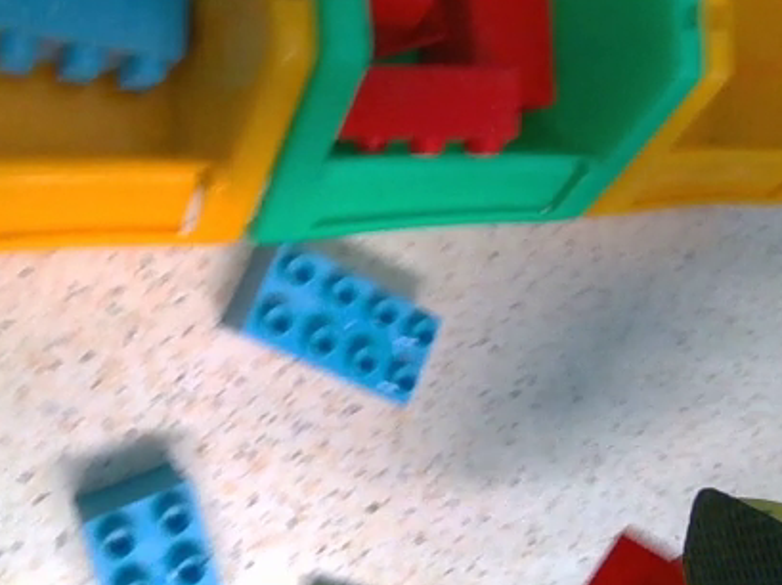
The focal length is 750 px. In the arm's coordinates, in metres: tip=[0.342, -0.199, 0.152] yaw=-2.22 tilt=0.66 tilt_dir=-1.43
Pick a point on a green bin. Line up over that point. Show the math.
Green bin: pixel (477, 195)
Where the gripper would land: (107, 368)
Gap right in the picture ≈ 0.102 m
Gap up in the picture ≈ 0.051 m
Picture right, in the arm's axes = (cos(yaw), sin(yaw)) = (cos(-2.22), sin(-2.22)) = (-0.605, -0.797)
Picture up, in the arm's axes = (-sin(yaw), cos(yaw)) = (0.797, -0.605)
Move = gap right * picture right + gap up * picture up = 0.102 * (-0.605, -0.797) + 0.051 * (0.797, -0.605) = (-0.021, -0.112) m
Goal = tip + move = (0.342, -0.199) + (-0.021, -0.112) = (0.321, -0.311) m
Distance to move = sqrt((-0.021)^2 + (-0.112)^2) = 0.114 m
Lined up before the move (within 0.02 m)? 0.114 >= 0.02, so no
